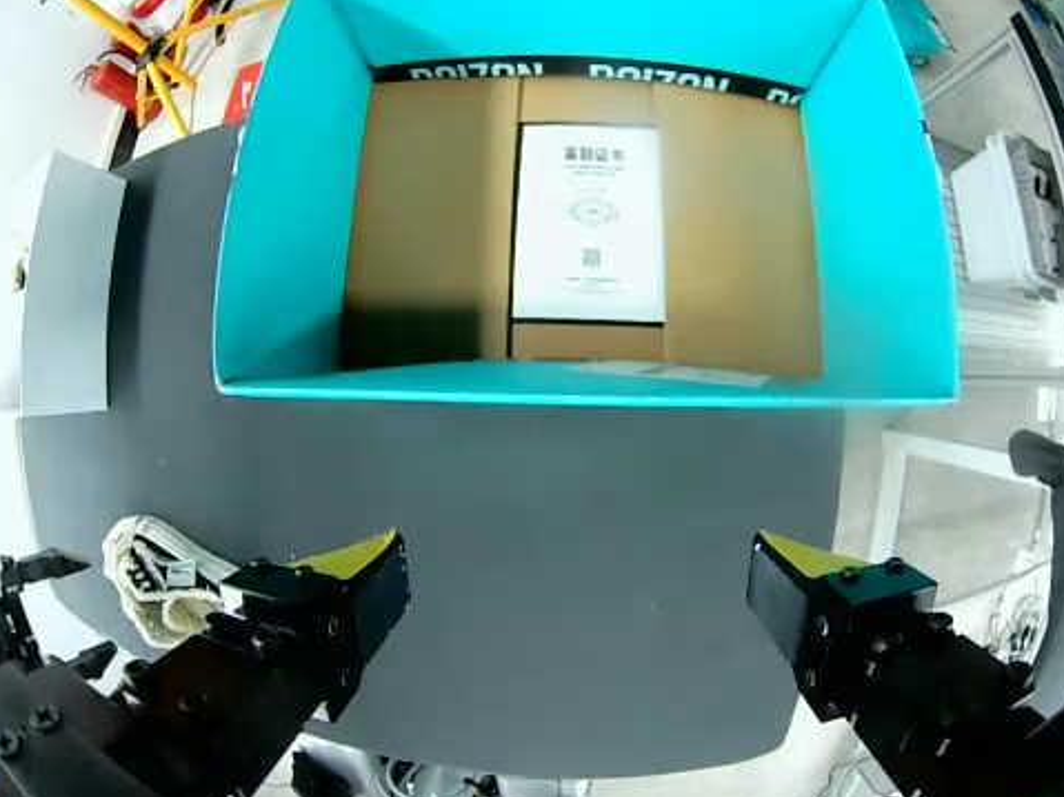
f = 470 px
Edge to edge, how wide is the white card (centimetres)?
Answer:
Roughly 11.1 centimetres
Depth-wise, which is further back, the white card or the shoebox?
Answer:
The white card
